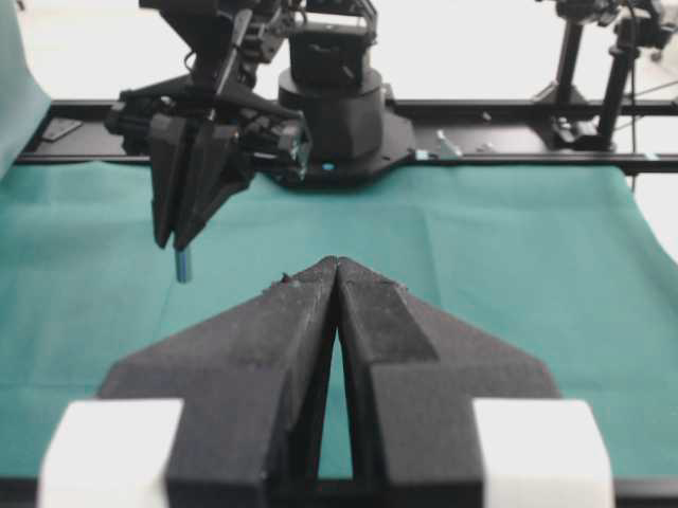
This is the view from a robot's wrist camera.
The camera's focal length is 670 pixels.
What's the depth of point x=375, y=22 in this frame, in centimeters? Round it. Just the number.

60

Say the depth of point x=77, y=314. [centimeters] Round it. Just the number.

51

Guess how far point x=659, y=268 is from the lens. [centimeters] Round it. Just the number.

57

Measure how far point x=566, y=156 and point x=659, y=268 are from each other. [centimeters] Round it. Just the number.

18

Work out how far point x=611, y=42 is from the camera's viewpoint. [centimeters] Round it. Just the number.

79

How far is it from point x=611, y=42 over to point x=77, y=314, in centimeters? Round it. Just the number.

66

Estimate how far from the lens point x=614, y=325 is. [centimeters] Round it. Just the number.

51

